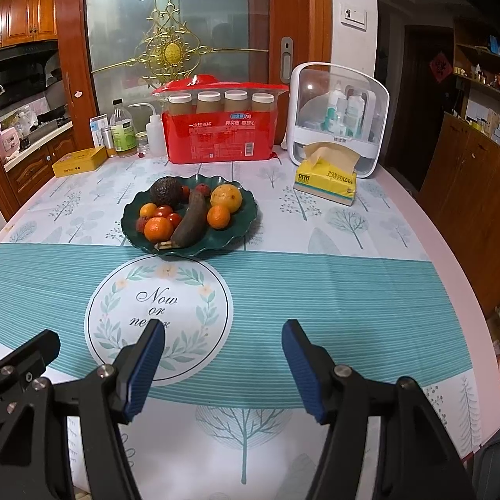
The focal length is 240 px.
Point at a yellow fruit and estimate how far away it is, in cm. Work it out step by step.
Position in the image: (227, 196)
Edge pixels: (212, 191), (241, 202)
Size in pixels = √((241 − 212)² + (202 − 191)²) = 31 px
Actual size ≈ 5.3 cm
Distance from the camera = focal length × actual size ÷ size in pixels = 240 × 5.3 ÷ 31 = 41.0 cm
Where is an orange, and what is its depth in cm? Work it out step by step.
Position in the image: (218, 217)
Edge pixels: (216, 229), (220, 205)
Size in pixels = √((220 − 216)² + (229 − 205)²) = 24 px
Actual size ≈ 4.0 cm
Distance from the camera = focal length × actual size ÷ size in pixels = 240 × 4.0 ÷ 24 = 40.0 cm
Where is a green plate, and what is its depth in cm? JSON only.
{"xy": [214, 240], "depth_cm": 37.3}
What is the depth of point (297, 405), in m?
0.21
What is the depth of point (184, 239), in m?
0.35
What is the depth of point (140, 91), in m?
0.62
